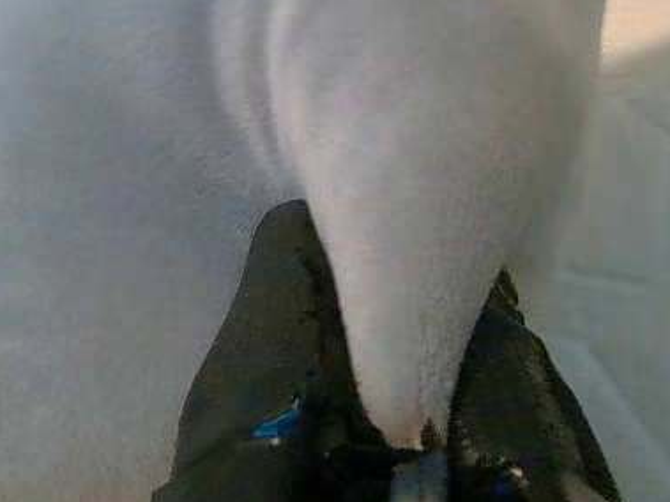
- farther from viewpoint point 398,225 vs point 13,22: Point 13,22.
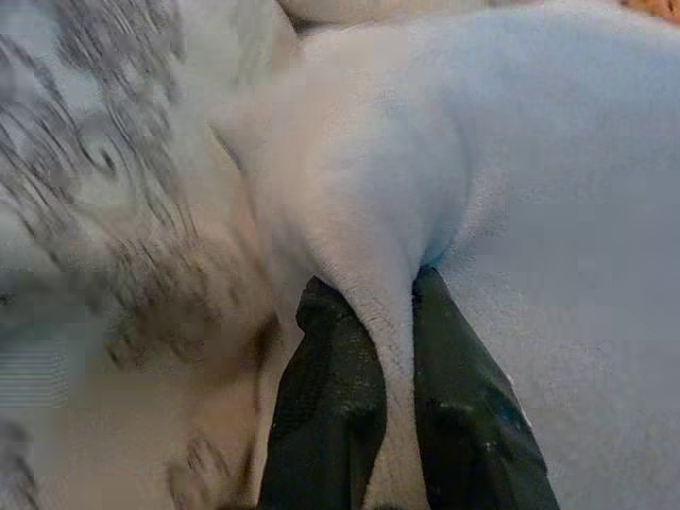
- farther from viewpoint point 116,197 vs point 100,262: Point 116,197.
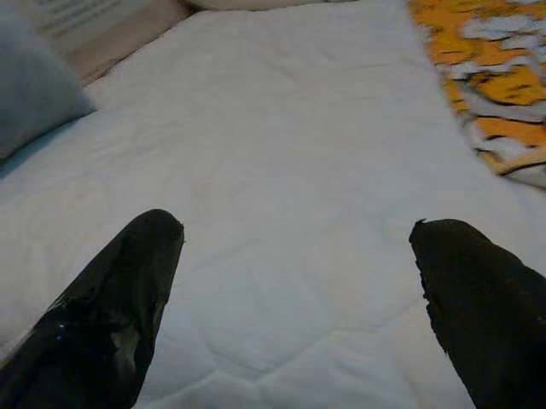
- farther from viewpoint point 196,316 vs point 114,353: Point 196,316.
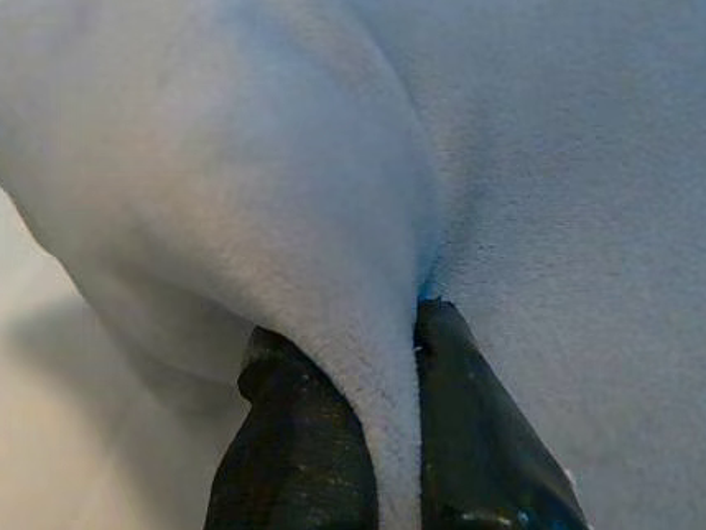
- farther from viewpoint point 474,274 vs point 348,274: Point 474,274.
